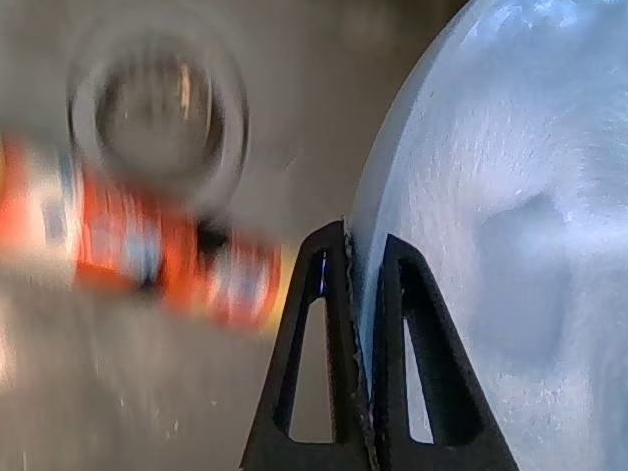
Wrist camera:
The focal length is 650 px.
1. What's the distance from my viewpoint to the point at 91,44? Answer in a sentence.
From where the picture was taken, the point at 91,44 is about 35.1 centimeters away.
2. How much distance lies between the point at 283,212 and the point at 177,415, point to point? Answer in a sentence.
The direct distance between the point at 283,212 and the point at 177,415 works out to 15.0 centimeters.
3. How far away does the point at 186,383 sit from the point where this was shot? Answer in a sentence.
From the viewpoint of this photo, the point at 186,383 is 39.6 centimeters away.
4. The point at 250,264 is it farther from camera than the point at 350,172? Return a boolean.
False
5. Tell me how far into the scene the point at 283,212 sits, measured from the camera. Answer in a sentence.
From the lens, the point at 283,212 is about 44.0 centimeters away.
